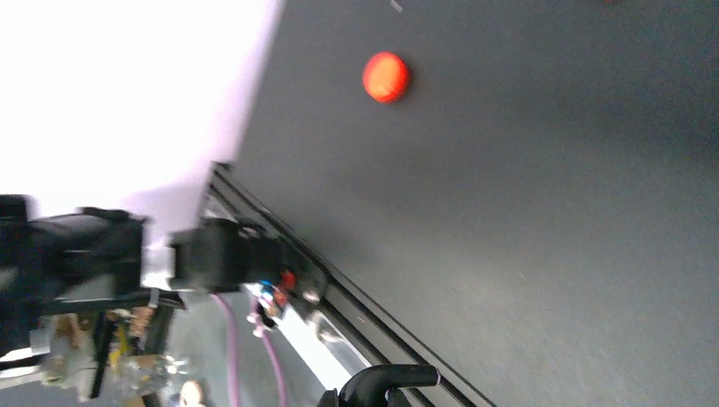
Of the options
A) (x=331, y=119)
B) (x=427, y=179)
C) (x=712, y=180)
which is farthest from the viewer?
(x=331, y=119)

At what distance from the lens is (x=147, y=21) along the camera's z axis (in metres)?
0.561

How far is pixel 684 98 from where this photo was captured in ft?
0.755

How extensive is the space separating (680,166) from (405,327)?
0.823ft

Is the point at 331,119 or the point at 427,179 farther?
the point at 331,119

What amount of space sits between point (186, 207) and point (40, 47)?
0.331 metres

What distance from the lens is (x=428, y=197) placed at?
1.180 ft

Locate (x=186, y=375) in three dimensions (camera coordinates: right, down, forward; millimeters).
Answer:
(-329, 332, 709)

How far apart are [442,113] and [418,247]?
0.133 metres

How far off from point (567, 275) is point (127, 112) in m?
0.651

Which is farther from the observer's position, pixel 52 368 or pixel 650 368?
pixel 52 368

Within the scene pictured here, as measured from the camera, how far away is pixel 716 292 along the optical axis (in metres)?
0.212

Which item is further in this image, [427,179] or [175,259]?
[175,259]

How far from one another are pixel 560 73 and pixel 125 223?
0.379 meters

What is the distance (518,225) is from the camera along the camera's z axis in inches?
11.65

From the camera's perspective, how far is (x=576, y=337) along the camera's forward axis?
10.18 inches

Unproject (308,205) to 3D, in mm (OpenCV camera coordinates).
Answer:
(-63, 1, 492)

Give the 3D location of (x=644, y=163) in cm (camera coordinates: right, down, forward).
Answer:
(19.2, -2.8, 24.1)

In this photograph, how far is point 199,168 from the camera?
2.320 ft

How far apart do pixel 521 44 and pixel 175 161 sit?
60.0 cm

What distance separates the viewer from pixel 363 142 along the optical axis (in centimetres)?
43.1

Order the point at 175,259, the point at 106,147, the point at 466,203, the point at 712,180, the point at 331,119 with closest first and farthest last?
the point at 712,180 < the point at 466,203 < the point at 175,259 < the point at 331,119 < the point at 106,147

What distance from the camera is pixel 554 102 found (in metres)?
0.285
